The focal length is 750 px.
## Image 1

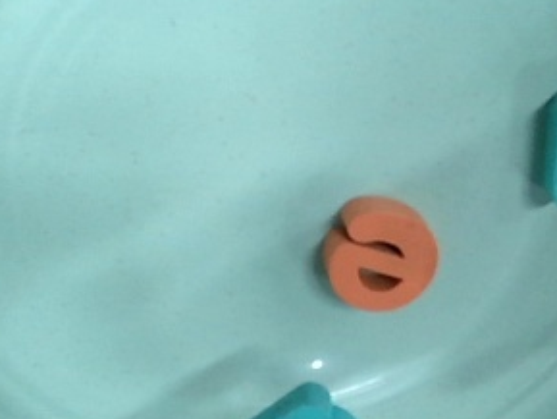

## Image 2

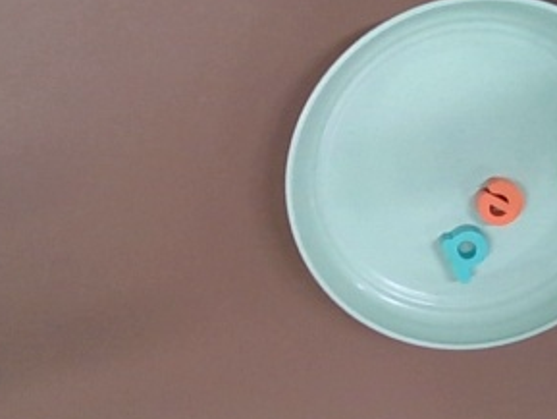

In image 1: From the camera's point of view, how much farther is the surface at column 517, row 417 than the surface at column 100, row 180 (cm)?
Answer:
2.9
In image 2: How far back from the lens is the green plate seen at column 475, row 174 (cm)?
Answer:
40.7
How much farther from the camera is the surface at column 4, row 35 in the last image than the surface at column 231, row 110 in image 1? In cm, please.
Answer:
24.5
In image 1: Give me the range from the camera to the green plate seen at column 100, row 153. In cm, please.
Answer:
15.8
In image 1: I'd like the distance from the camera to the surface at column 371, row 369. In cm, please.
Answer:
18.7
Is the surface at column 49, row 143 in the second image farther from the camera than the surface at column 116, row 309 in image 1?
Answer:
Yes.
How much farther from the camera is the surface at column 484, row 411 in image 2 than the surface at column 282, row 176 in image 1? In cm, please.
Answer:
30.5
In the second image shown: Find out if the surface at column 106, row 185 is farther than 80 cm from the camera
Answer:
No.
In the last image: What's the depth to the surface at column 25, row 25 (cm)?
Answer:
39.9
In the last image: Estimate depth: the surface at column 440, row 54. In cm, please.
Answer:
38.3
